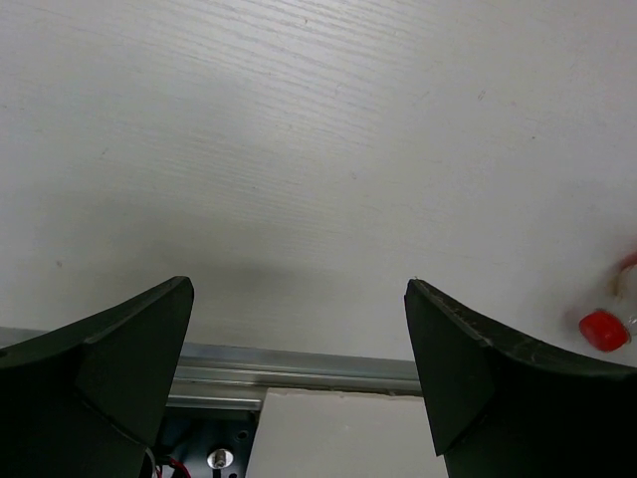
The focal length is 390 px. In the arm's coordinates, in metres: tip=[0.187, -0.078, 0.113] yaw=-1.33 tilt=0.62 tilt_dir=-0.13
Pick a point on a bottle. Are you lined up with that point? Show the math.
Bottle: at (609, 328)
Going straight down, the gripper lands at: (261, 219)
Gap right in the picture ≈ 0.270 m
Gap up in the picture ≈ -0.097 m
Picture right, in the arm's axes = (cos(yaw), sin(yaw)) = (cos(-1.33), sin(-1.33)) = (0.238, -0.971)
Picture up, in the arm's axes = (-sin(yaw), cos(yaw)) = (0.971, 0.238)
Move = gap right · picture right + gap up · picture up = 0.270 · (0.238, -0.971) + (-0.097) · (0.971, 0.238) = (-0.030, -0.285) m
Goal = tip + move = (0.187, -0.078) + (-0.030, -0.285) = (0.157, -0.363) m
Distance to move = √((-0.030)² + (-0.285)²) = 0.287 m
Lined up (within 0.02 m)? 0.287 ≥ 0.02, so no
